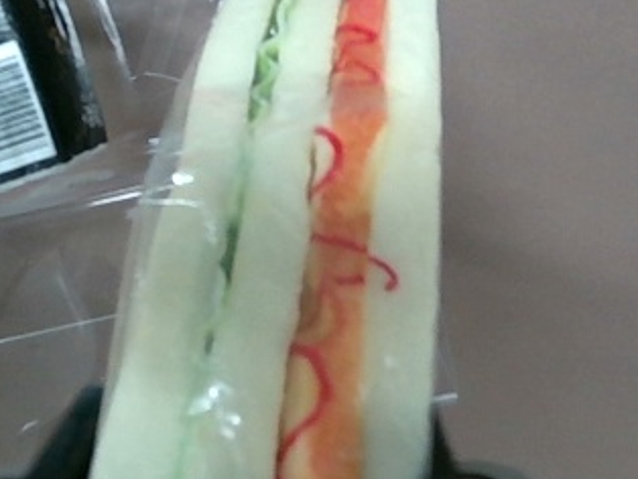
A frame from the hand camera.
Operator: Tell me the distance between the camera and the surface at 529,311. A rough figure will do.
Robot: 0.36 m
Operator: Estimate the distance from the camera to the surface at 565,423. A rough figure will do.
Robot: 0.38 m
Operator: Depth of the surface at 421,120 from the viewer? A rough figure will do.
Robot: 0.15 m
